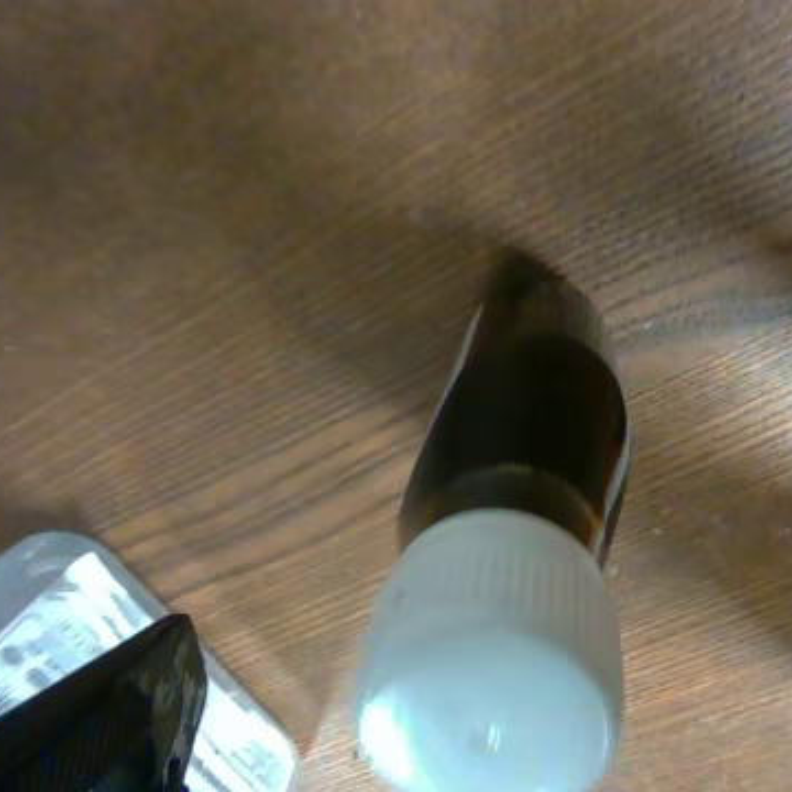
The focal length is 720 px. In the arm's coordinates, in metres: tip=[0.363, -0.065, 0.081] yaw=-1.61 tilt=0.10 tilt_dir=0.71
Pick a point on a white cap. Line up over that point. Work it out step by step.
White cap: pixel (489, 713)
Where the gripper would land: (489, 655)
Offset right in the picture ≈ 0.002 m
Offset up in the picture ≈ 0.010 m (as if seen from straight overhead; perspective puts the point's pixel below the landing spot)
Picture right, in the arm's axes = (cos(yaw), sin(yaw)) = (cos(-1.61), sin(-1.61)) = (-0.039, -0.999)
Picture up, in the arm's axes = (-sin(yaw), cos(yaw)) = (0.999, -0.039)
Move = offset right × picture right + offset up × picture up = 0.002 × (-0.039, -0.999) + 0.010 × (0.999, -0.039) = (0.010, -0.002) m
New position = tip + move = (0.363, -0.065) + (0.010, -0.002) = (0.373, -0.067) m
Distance to move = √(0.010² + (-0.002)²) = 0.010 m
Lined up before the move (within 0.02 m)? 0.010 < 0.02, so yes
